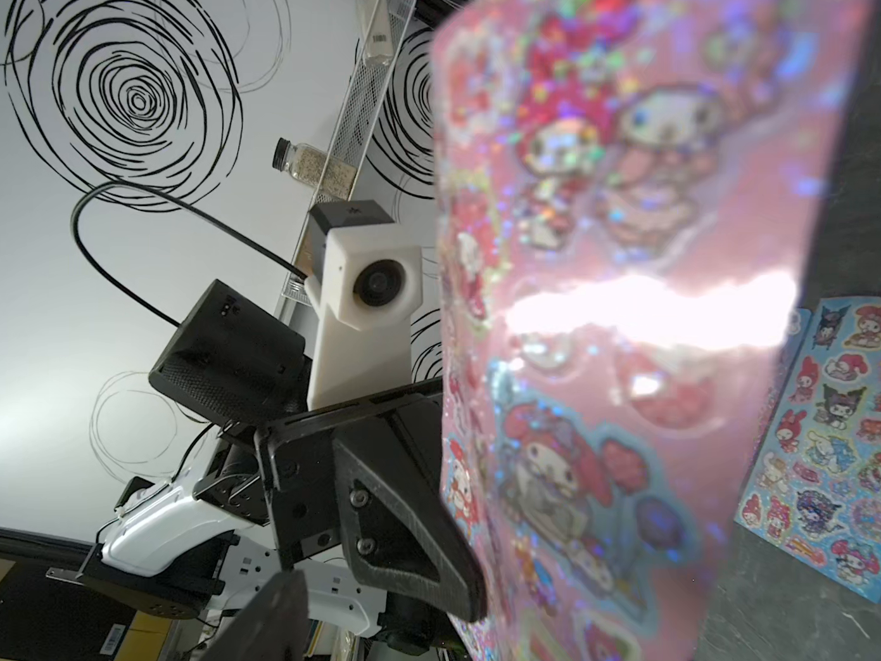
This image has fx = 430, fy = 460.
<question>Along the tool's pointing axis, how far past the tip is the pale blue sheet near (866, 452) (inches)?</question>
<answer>5.9 in</answer>
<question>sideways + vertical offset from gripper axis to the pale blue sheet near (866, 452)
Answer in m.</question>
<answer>right: 0.264 m / down: 0.084 m</answer>
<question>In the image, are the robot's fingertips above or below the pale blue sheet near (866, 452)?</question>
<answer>below</answer>
